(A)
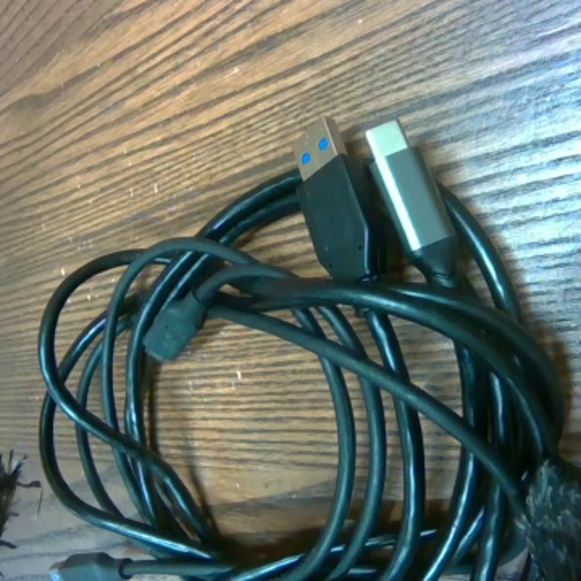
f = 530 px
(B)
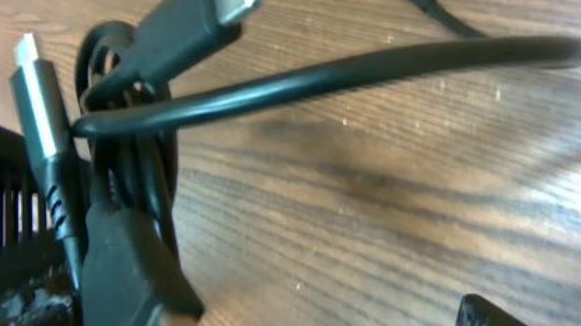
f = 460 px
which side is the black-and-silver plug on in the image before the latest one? right
